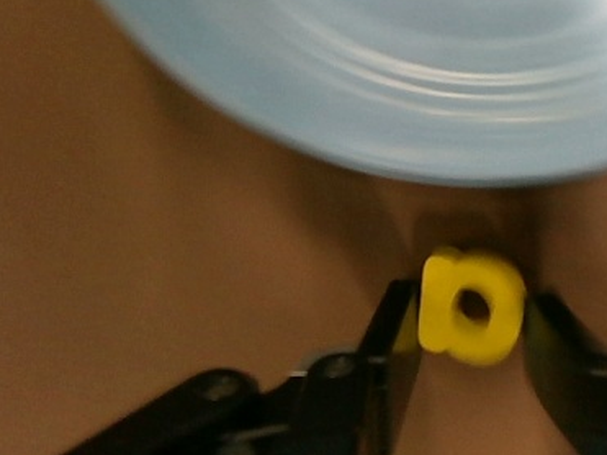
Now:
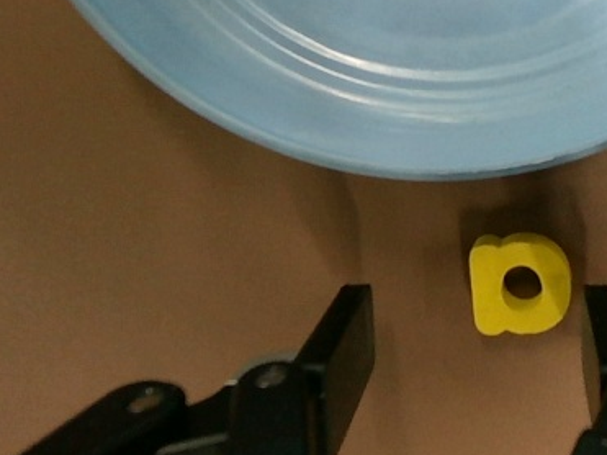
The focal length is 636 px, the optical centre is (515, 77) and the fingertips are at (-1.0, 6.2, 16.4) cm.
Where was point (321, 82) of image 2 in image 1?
[337, 76]
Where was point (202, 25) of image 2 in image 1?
[224, 21]
